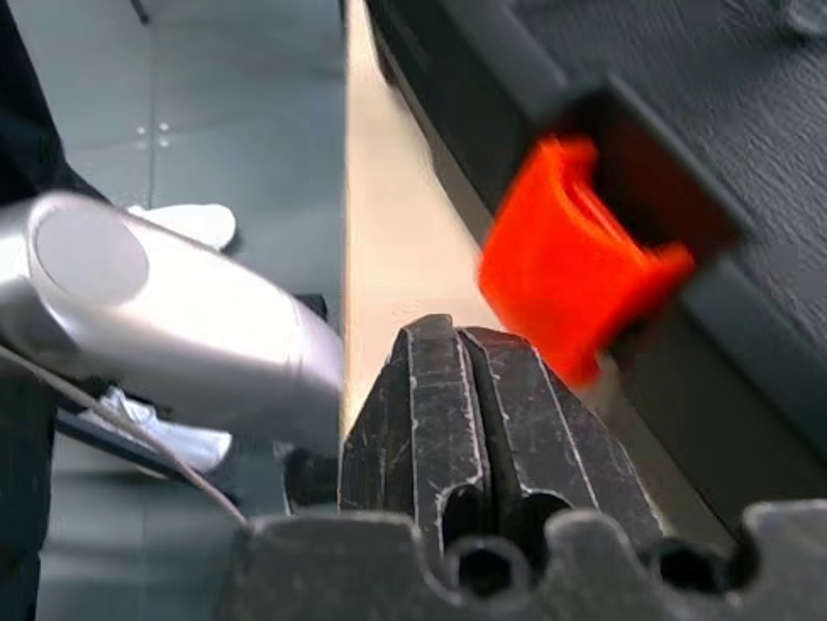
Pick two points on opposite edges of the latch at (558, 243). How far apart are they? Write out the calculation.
True span ≈ 3.0 cm
Opposite edges: (507, 195), (637, 318)
Apparent span = √((637 − 507)² + (318 − 195)²) = 179 px
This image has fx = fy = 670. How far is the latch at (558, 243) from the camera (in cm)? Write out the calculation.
Distance = focal length × true span ÷ apparent span = 670 × 3.0 ÷ 179 = 11.2 cm
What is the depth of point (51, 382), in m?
0.308
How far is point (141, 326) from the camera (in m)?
0.336
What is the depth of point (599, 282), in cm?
10.5
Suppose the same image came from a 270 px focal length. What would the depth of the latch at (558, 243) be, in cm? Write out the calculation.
Distance = focal length × true span ÷ apparent span = 270 × 3.0 ÷ 179 = 4.5 cm
